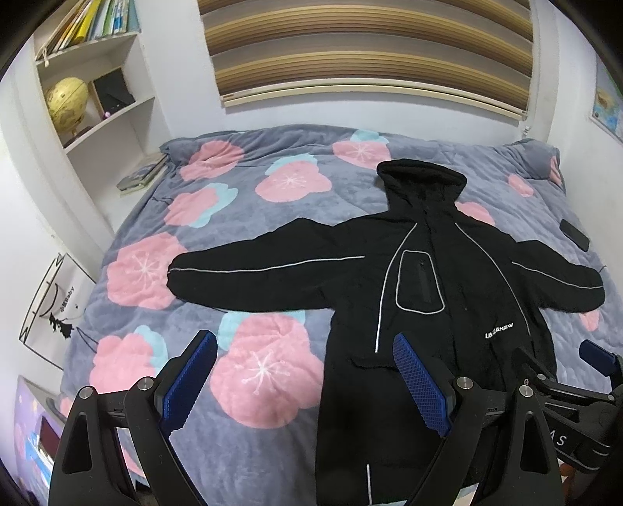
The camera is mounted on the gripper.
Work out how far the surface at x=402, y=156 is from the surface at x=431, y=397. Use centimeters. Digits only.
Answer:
90.4
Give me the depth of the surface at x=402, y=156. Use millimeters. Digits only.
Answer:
786
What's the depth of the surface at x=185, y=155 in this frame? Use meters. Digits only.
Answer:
0.902
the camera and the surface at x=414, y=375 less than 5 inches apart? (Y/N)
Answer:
Y
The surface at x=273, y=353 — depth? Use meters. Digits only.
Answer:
0.416
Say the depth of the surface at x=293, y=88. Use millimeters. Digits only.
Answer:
743
